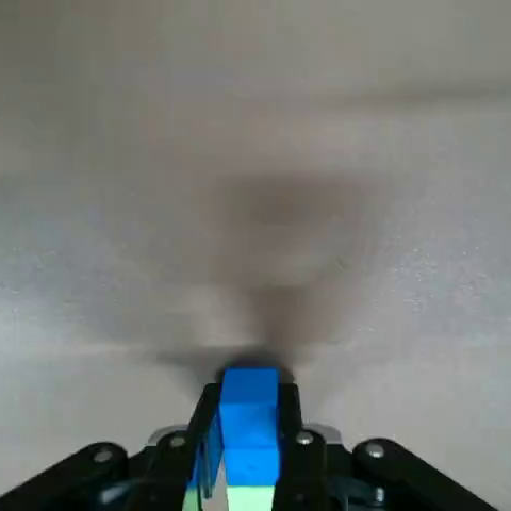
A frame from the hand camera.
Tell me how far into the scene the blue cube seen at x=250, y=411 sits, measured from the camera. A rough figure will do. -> 0.13 m.
